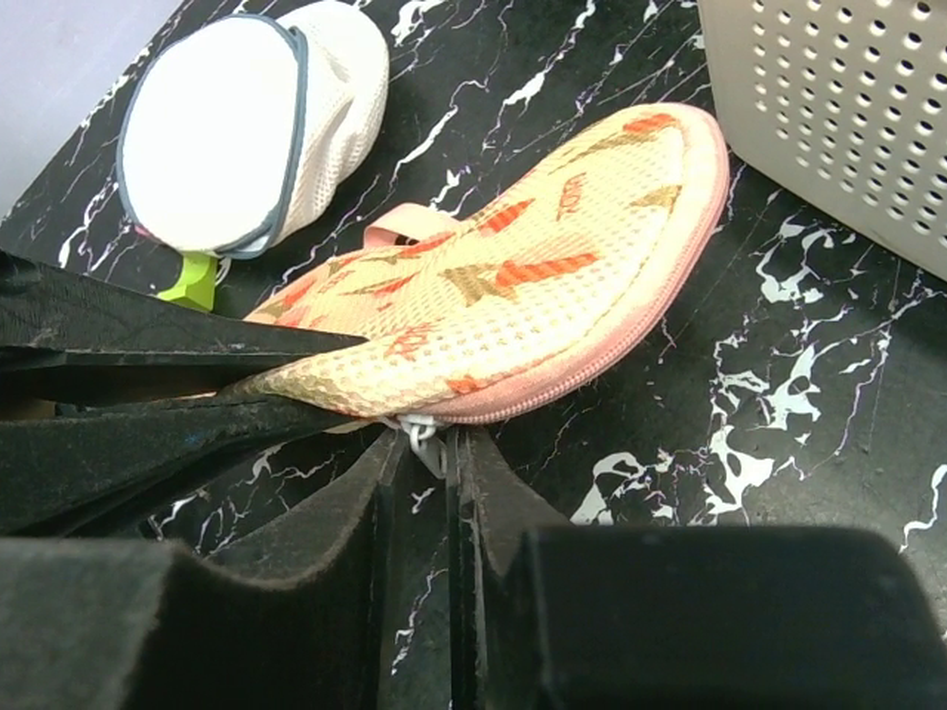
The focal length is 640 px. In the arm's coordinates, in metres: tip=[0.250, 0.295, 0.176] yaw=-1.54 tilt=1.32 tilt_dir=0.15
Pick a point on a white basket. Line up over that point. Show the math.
White basket: pixel (904, 107)
Where the gripper would land: (428, 435)
Gap right in the picture: about 0.130 m
Gap up in the picture: about 0.101 m
Picture right, in the arm's axes = (cos(yaw), sin(yaw)) = (cos(-1.54), sin(-1.54)) = (0.031, -1.000)
Picture up, in the arm's axes = (-sin(yaw), cos(yaw)) = (1.000, 0.031)
Move = gap right * picture right + gap up * picture up = 0.130 * (0.031, -1.000) + 0.101 * (1.000, 0.031) = (0.105, -0.127) m
New position = tip + move = (0.250, 0.295) + (0.105, -0.127) = (0.355, 0.168) m
Distance to move = sqrt(0.105^2 + (-0.127)^2) = 0.165 m
Lined up before moving (within 0.02 m)? 0.165 >= 0.02, so no
